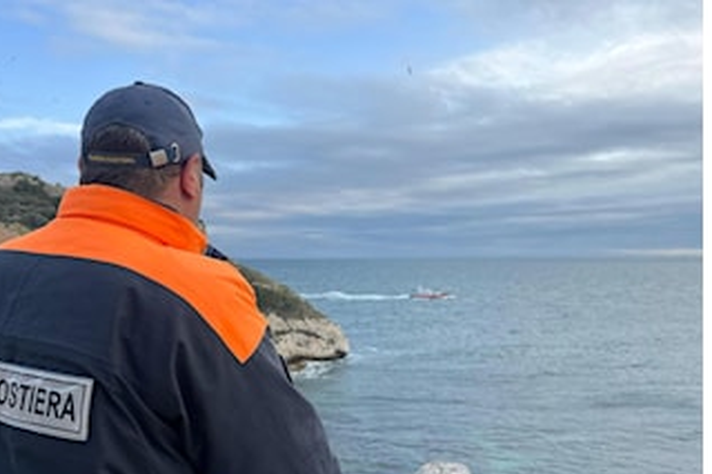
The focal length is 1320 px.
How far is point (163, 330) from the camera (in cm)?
213.9
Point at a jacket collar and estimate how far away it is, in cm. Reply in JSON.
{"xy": [132, 214], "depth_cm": 224.8}
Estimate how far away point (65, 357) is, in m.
2.168
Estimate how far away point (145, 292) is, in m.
2.149
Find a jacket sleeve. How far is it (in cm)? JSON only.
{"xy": [270, 455], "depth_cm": 222.8}
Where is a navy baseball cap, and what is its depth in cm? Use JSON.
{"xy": [150, 123], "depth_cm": 232.1}
